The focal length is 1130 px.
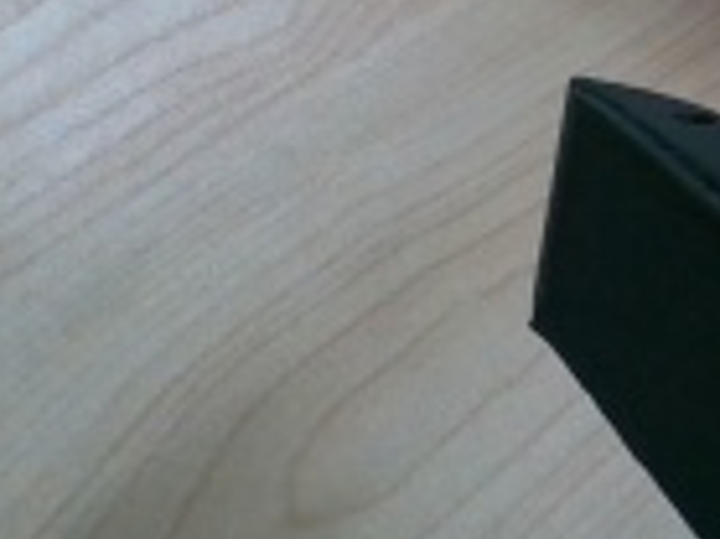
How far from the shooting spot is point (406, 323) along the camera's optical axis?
0.508 feet

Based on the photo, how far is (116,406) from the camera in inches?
5.67

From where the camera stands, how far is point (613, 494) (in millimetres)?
151

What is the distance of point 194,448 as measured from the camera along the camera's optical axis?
0.473 feet

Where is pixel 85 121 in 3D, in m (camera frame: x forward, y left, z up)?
(0.159, 0.039, 0.021)

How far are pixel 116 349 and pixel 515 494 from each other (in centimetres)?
5.2

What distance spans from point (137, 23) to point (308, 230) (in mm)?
42

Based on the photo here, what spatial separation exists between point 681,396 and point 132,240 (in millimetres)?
80

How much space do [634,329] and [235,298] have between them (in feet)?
0.212

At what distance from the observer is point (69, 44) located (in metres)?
0.163

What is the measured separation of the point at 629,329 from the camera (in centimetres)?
10.1

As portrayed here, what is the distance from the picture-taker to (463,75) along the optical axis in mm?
171

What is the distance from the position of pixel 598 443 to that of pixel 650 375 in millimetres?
56

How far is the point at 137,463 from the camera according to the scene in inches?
5.59

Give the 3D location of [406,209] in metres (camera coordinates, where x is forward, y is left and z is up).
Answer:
(0.161, -0.006, 0.008)

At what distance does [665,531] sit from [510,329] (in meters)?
0.029

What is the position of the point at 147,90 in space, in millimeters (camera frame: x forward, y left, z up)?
(162, 31, 26)

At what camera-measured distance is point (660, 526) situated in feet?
0.494
